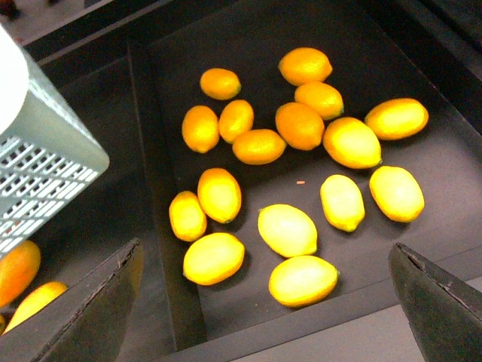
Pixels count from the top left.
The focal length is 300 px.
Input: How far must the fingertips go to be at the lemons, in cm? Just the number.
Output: 30.1
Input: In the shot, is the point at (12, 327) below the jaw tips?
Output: yes
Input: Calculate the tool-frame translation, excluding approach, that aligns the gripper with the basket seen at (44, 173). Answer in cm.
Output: left: 19.3 / down: 6.1
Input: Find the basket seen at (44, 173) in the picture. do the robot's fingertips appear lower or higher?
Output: lower
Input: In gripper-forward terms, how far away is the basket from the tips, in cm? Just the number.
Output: 17.0
